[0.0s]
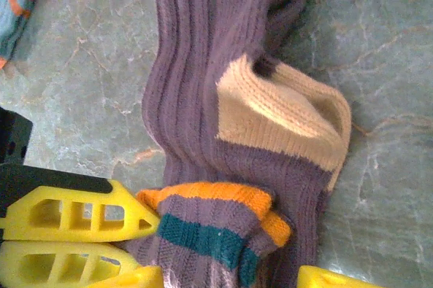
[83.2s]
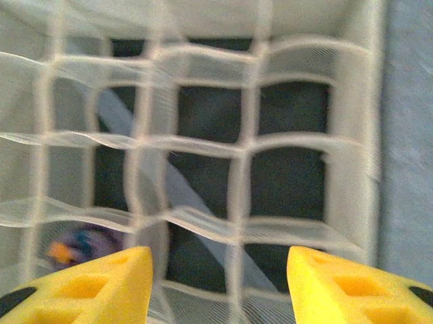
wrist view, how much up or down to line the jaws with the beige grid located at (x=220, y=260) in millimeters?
To line the gripper up with the beige grid located at (x=220, y=260) in its own frame, it must move 132mm down.
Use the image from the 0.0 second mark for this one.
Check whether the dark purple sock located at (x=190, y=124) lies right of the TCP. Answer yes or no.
no
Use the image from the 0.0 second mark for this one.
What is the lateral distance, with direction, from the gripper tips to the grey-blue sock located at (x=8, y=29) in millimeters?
The left/right displacement of the grey-blue sock located at (x=8, y=29) relative to the tool tip is 201mm to the left.
